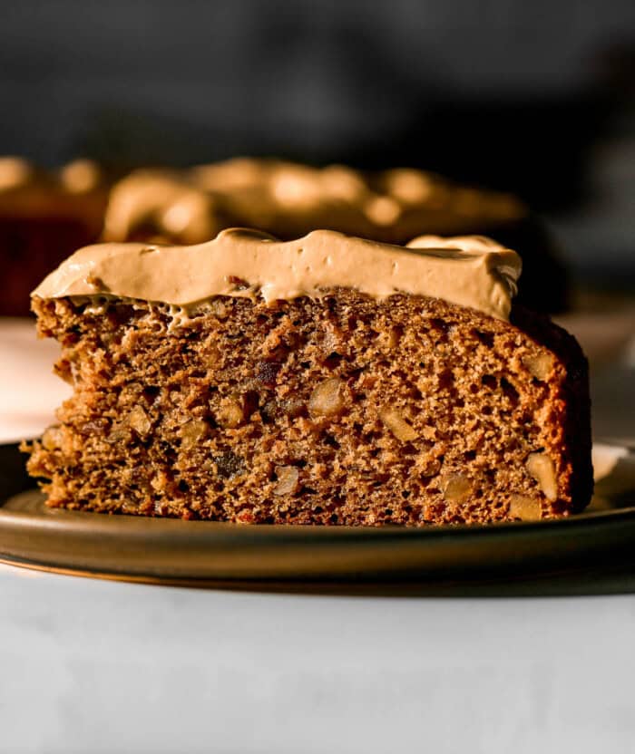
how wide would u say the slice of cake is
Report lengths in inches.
2.2 inches
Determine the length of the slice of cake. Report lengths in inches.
4.1 inches
